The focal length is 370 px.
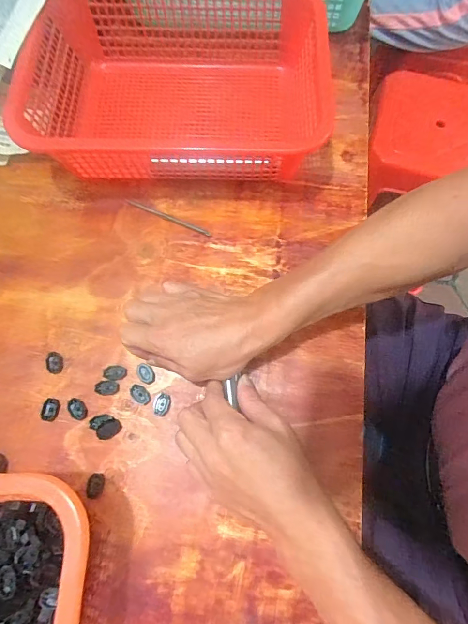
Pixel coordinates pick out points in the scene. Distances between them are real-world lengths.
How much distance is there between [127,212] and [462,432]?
16.70 inches

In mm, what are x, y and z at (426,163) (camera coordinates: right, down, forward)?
(394, -305, 732)

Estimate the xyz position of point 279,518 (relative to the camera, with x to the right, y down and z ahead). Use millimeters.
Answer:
(35, 159, 282)

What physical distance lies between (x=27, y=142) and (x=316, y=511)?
43.0 cm

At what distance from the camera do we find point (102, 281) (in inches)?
16.82

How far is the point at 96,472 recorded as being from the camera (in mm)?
366

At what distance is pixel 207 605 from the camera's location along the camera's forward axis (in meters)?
0.330

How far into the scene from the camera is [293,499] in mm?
280

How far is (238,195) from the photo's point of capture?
1.514 ft

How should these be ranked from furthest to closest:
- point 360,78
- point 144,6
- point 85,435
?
point 360,78, point 144,6, point 85,435

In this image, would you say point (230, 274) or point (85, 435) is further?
point (230, 274)

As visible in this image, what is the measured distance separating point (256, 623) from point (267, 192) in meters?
0.443

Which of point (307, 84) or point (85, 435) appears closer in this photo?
point (85, 435)

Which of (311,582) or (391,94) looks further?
(391,94)

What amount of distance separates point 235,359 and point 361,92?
427mm

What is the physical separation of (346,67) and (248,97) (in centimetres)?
15.5

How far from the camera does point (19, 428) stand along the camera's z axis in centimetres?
38.0

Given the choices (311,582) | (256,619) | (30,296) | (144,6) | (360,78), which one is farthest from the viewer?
(360,78)

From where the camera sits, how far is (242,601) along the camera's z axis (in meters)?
0.328

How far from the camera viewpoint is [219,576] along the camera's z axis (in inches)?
13.19

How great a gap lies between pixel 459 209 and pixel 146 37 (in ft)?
1.529

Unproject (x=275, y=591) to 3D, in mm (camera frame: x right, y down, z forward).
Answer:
(37, 249, 328)

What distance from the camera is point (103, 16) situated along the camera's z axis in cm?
47.5
